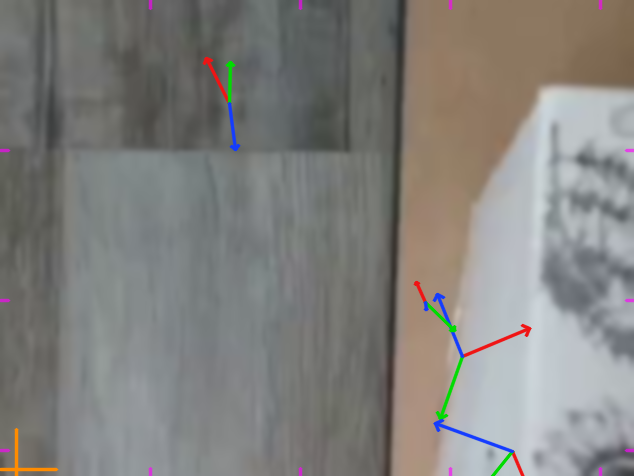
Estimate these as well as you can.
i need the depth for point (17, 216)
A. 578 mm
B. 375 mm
B
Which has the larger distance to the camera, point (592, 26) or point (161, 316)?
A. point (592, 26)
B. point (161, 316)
B
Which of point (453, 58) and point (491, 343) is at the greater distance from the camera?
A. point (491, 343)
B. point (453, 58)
B
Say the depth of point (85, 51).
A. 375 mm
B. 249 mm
A
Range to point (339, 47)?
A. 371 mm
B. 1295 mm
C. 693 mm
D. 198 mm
A
